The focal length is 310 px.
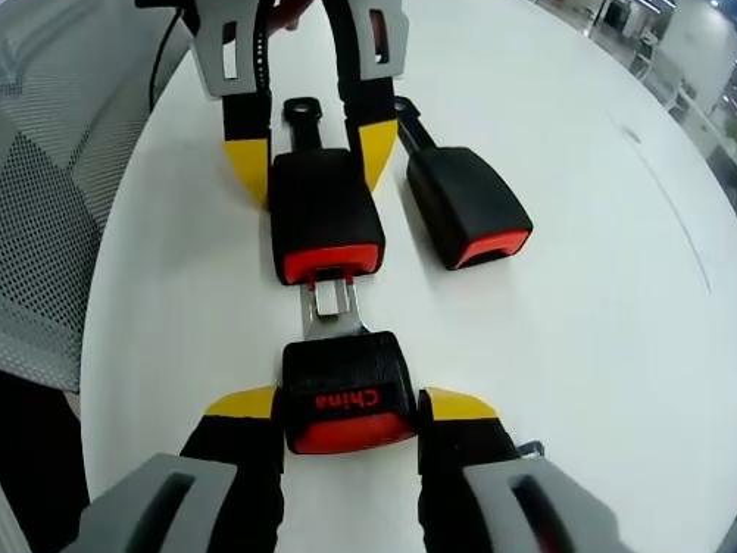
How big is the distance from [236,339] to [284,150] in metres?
0.124

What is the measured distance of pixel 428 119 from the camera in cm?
22.0

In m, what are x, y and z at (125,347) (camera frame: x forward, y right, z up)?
(0.120, -0.122, -0.039)

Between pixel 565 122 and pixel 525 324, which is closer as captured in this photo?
pixel 525 324

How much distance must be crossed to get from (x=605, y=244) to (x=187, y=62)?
44.1 cm

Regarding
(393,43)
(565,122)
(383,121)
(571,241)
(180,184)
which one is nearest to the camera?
(393,43)

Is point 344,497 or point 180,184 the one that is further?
point 180,184

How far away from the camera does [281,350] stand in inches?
5.37

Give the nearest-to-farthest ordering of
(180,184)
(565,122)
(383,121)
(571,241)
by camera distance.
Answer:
(383,121), (180,184), (571,241), (565,122)

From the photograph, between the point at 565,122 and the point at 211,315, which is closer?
the point at 211,315

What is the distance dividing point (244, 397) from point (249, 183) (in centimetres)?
10.3

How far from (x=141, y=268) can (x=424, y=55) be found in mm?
334

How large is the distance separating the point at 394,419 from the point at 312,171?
12.0 cm

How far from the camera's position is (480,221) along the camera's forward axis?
144 mm

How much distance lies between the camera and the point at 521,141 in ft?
0.760

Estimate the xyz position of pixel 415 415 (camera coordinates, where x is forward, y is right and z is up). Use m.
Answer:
(0.110, 0.019, -0.053)

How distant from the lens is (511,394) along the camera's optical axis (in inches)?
5.57

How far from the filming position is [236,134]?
122mm

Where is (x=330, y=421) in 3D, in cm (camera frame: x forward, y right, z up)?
(10.3, -1.3, -5.2)

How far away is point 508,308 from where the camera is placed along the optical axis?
0.538ft

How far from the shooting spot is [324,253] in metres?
0.131

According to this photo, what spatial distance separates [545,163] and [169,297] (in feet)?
0.954

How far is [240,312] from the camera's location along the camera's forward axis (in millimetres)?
141
